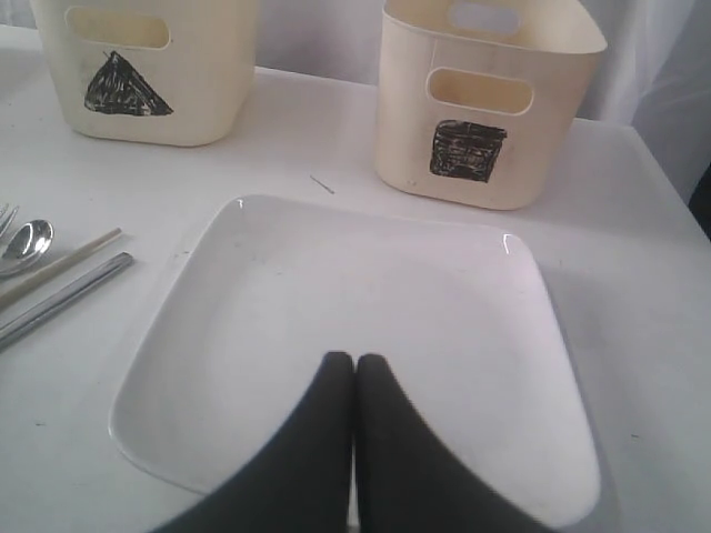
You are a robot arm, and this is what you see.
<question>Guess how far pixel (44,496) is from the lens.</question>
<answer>Roughly 26.1 cm.</answer>
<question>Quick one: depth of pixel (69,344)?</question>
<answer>Roughly 33.7 cm.</answer>
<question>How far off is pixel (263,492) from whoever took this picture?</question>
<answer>Roughly 6.9 cm.</answer>
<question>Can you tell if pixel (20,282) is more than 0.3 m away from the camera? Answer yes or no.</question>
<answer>Yes.</answer>
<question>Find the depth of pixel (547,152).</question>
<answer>Roughly 45.7 cm.</answer>
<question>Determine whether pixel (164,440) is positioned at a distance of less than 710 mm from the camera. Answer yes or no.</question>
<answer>Yes.</answer>
